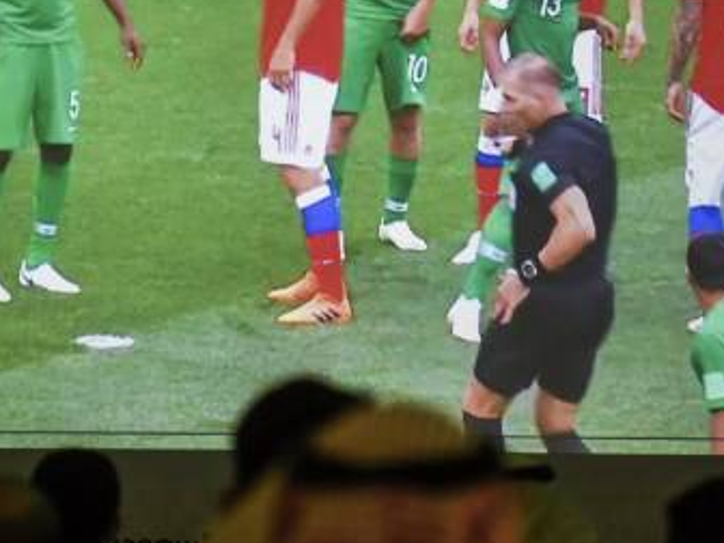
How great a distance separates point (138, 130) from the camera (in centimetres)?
1498

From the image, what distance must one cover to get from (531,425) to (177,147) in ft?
4.54

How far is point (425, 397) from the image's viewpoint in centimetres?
1501

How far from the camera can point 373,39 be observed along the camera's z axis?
1505 centimetres

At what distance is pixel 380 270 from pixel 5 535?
9378mm

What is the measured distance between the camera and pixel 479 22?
15066mm

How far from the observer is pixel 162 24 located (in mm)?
15072

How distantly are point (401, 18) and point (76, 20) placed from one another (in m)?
1.01

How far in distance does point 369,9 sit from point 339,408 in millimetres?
10339

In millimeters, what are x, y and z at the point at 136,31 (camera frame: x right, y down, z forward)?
(-695, -742, 15071)

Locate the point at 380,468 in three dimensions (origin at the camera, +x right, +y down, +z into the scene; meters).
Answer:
(0.01, 0.09, 2.32)

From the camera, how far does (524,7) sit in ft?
49.3

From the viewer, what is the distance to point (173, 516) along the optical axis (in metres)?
14.8

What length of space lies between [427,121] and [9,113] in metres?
1.29

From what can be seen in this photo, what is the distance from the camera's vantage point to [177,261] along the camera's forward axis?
590 inches

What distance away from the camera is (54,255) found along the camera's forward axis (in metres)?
14.9

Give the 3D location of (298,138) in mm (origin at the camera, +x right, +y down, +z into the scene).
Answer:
(-195, -407, 15001)

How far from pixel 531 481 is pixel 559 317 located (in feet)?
20.0
